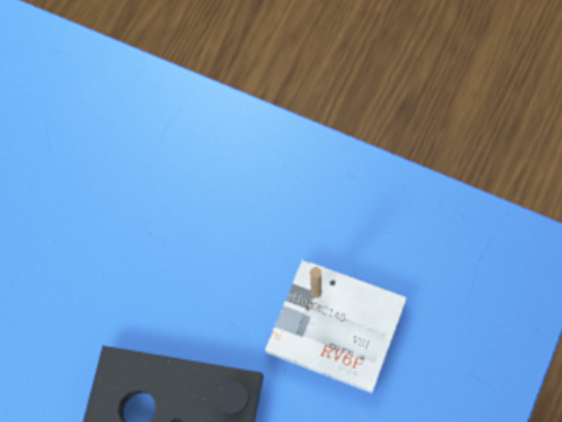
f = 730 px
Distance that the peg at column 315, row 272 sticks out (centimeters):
6.4
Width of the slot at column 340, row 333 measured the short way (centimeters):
3.0
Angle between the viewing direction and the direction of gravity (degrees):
22
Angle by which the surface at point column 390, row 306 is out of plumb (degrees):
90
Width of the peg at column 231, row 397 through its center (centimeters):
2.9
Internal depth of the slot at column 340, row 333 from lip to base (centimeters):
0.5
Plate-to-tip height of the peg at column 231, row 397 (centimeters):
0.8
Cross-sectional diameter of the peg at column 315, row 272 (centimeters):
1.1
